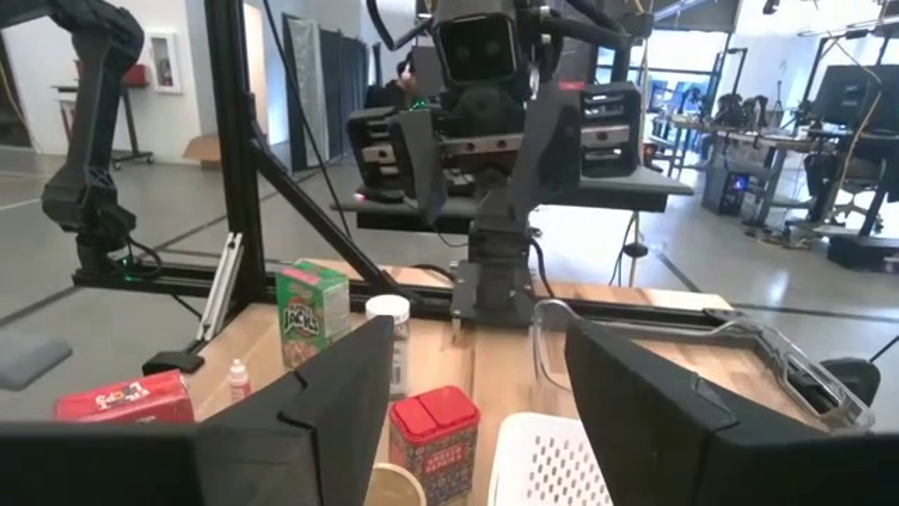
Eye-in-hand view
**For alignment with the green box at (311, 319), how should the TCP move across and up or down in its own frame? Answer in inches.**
Aligning the claw with the green box at (311, 319) in the gripper's own frame takes 6.1in to the left and 7.1in down.

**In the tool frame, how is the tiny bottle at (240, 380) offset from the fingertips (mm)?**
It's 219mm to the left, 224mm down and 290mm forward in the gripper's frame.

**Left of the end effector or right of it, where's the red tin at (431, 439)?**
Going by the photo, left.

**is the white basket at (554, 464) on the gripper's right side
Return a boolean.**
True

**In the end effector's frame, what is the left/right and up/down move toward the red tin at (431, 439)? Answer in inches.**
In the gripper's frame, pointing the fingers straight at the red tin at (431, 439) calls for a shift of 0.8in to the left and 7.5in down.

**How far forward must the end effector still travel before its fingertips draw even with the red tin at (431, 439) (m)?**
About 0.173m.

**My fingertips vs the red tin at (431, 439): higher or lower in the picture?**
In the picture, the fingertips appear higher than the red tin at (431, 439).

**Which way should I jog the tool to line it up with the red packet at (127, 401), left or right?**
Left, no doubt.

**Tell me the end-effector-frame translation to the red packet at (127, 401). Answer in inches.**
In the end effector's own frame, reaching the red packet at (127, 401) takes a move of 8.6in to the left, 5.4in down and 5.7in forward.

